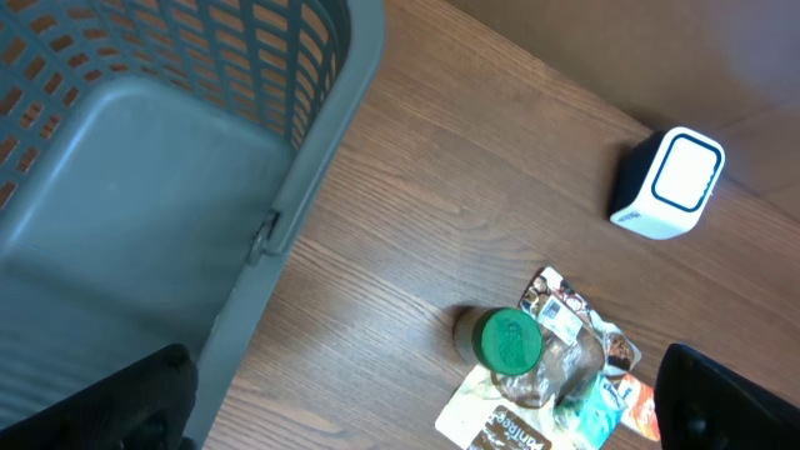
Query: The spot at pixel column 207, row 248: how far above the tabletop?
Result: 0.016 m.
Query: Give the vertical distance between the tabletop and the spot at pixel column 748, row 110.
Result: 0.100 m.
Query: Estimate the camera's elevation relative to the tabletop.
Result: 0.469 m.
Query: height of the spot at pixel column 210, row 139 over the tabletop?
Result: 0.017 m.
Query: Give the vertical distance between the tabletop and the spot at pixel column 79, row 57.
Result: 0.062 m.
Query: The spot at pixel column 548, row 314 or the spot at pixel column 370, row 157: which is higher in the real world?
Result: The spot at pixel column 548, row 314.
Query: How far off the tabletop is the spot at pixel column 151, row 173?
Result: 0.016 m.
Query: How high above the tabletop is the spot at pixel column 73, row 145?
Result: 0.017 m.
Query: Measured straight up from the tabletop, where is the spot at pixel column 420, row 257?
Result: 0.000 m.
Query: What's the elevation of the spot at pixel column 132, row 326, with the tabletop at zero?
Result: 0.018 m.
